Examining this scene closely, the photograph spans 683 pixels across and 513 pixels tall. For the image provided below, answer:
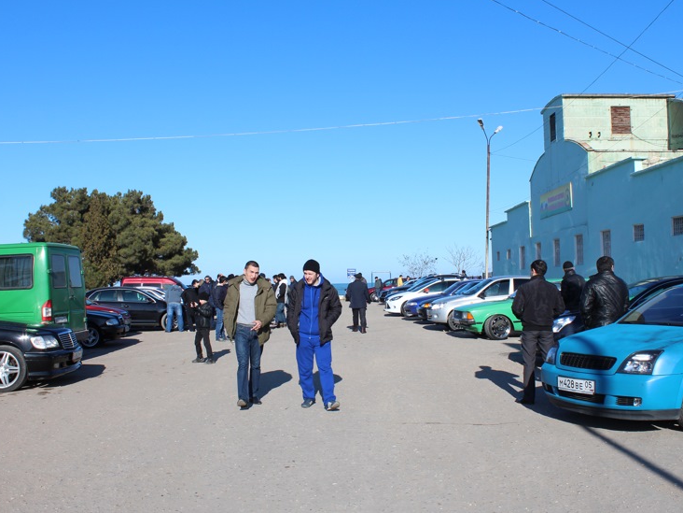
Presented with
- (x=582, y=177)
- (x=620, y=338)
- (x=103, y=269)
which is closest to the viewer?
(x=620, y=338)

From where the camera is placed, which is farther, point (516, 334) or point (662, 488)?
point (516, 334)

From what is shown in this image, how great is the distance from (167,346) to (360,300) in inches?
216

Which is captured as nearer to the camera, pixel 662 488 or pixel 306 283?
pixel 662 488

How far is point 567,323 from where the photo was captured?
40.9ft

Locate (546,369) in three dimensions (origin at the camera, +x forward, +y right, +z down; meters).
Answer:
(8.04, 2.26, 1.25)

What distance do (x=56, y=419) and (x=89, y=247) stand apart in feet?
122

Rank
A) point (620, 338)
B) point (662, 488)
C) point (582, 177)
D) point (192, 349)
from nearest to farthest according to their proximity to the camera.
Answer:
1. point (662, 488)
2. point (620, 338)
3. point (192, 349)
4. point (582, 177)

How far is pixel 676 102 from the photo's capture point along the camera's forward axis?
111ft

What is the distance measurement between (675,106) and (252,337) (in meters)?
31.2

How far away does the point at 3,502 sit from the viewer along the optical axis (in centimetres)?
533

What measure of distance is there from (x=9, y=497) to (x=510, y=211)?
36.9m

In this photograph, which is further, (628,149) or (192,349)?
(628,149)

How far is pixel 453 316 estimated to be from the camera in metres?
18.5

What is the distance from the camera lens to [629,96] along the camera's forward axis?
112ft

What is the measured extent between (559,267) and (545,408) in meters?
25.9

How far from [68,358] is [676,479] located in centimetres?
905

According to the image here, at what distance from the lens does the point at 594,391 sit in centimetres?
722

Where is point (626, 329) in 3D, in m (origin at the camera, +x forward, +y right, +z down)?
(8.00, 3.14, 0.80)

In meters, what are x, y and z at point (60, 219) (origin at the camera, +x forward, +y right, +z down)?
(50.92, -19.27, -2.55)

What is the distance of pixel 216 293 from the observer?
1800cm

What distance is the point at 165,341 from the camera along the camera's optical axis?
19855 mm

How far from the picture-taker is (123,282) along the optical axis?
1169 inches
